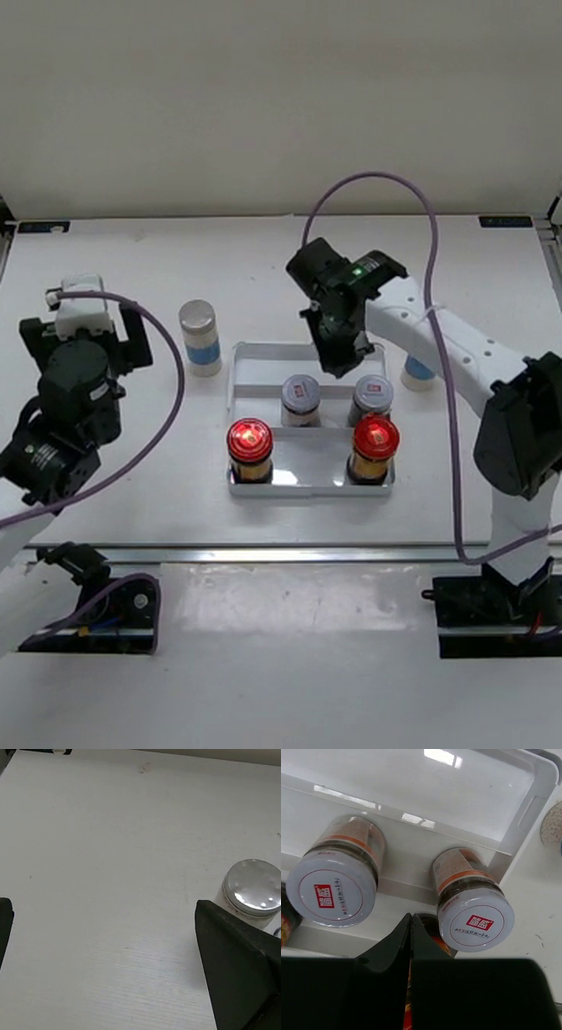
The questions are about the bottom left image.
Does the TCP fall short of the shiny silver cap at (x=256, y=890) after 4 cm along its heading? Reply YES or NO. YES
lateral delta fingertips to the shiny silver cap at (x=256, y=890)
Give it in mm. Right by 137 mm
